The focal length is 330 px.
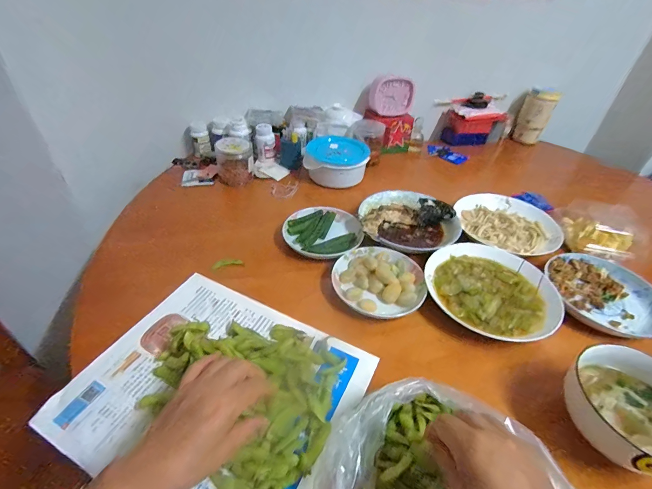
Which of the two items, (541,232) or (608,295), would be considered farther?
(541,232)

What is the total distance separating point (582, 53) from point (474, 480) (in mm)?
1281

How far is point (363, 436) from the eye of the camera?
13.64 inches

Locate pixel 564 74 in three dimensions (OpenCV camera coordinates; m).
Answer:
(0.758, -0.540, 1.069)

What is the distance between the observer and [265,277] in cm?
59.8

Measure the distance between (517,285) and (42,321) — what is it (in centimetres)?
125.4

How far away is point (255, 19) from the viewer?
0.885m

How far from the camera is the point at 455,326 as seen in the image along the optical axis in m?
0.500

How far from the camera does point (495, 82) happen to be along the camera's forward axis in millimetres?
1135

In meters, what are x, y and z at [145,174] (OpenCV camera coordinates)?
(-0.510, -0.196, 0.939)

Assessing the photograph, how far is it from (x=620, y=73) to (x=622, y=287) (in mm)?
919

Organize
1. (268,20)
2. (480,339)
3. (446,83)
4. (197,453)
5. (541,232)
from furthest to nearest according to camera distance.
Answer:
(446,83), (268,20), (541,232), (480,339), (197,453)

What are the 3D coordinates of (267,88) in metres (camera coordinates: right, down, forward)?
(-0.184, -0.487, 1.046)

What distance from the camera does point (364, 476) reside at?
0.319m

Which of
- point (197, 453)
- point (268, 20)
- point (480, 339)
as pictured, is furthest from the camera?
point (268, 20)

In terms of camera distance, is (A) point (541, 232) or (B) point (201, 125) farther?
(B) point (201, 125)

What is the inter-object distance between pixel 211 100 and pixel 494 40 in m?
0.901

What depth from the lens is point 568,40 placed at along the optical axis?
3.310ft

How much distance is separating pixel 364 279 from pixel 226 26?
2.438 feet

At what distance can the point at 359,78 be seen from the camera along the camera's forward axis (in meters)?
1.159

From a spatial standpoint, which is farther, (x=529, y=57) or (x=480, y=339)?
(x=529, y=57)

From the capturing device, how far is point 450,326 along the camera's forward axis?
503 millimetres

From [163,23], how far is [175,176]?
1.079ft
